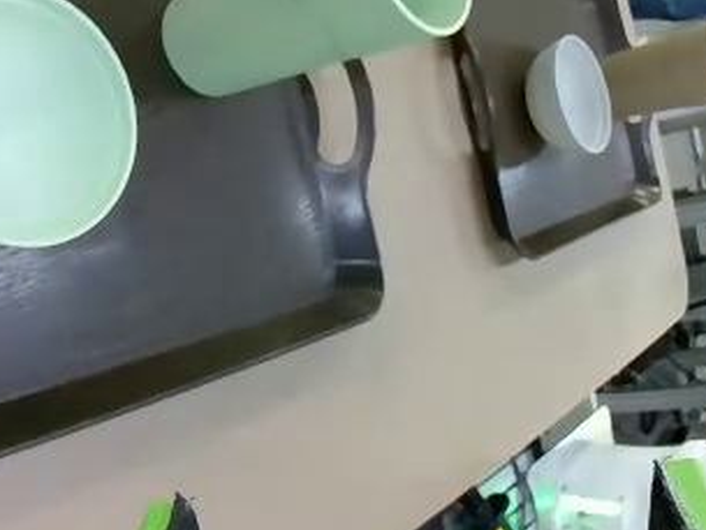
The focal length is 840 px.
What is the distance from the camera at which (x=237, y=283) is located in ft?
1.799

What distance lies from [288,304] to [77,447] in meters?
0.192

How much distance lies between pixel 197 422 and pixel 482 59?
0.460 m

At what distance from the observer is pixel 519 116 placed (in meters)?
0.833

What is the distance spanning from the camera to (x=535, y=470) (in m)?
1.038

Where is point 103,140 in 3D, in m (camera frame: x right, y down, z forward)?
(-0.124, -0.061, 0.400)

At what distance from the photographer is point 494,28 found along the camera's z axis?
814mm

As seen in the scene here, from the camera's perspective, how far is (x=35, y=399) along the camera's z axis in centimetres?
40.3

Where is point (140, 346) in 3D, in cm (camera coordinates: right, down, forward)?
(-12.1, 4.7, 46.8)

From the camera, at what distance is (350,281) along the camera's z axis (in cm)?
63.2

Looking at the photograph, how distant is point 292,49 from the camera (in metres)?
0.440

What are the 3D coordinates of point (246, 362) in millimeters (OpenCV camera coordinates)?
(-67, 62, 527)

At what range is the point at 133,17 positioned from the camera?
0.494 meters

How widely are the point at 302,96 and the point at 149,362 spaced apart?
0.257 meters

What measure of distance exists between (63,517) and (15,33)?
0.252 m

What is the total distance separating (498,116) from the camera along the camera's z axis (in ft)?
2.626

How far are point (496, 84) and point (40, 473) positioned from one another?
0.573 meters
